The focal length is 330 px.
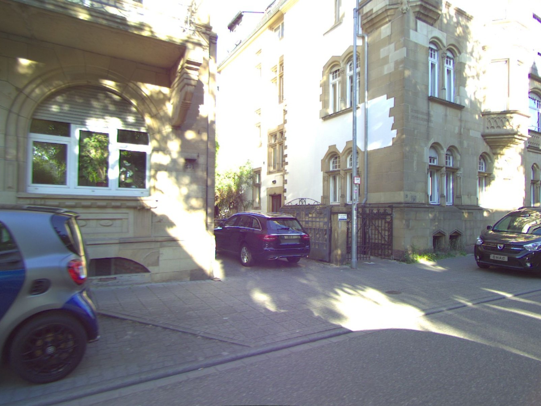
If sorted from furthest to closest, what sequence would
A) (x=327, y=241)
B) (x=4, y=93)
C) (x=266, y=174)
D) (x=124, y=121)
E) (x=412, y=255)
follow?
(x=266, y=174) > (x=412, y=255) > (x=327, y=241) > (x=124, y=121) > (x=4, y=93)

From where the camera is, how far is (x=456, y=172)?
12.8 metres

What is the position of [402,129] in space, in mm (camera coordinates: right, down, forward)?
(4297, -2315, 11026)

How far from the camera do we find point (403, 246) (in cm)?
1085

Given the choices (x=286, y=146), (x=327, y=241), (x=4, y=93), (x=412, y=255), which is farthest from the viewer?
(x=286, y=146)

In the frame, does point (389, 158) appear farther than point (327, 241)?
Yes

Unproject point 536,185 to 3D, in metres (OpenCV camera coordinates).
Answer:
(13.71, -0.85, 17.55)

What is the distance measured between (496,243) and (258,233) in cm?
634

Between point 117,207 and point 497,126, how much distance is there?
1420 cm

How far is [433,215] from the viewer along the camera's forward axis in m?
11.7

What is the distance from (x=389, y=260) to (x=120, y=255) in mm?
7939

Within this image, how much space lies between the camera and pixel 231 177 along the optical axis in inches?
746

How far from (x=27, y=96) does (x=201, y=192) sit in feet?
11.3

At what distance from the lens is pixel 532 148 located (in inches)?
650

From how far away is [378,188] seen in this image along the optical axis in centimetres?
1174

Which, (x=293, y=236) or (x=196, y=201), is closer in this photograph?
(x=196, y=201)

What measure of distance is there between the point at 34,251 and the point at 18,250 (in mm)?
125

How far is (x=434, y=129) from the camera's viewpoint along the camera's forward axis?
39.3ft

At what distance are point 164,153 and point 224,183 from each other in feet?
38.2

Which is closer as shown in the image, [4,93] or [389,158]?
[4,93]

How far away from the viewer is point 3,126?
5.41 m

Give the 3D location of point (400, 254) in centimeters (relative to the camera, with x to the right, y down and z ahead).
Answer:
(417, 158, 1081)

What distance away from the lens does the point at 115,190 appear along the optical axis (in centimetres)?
653
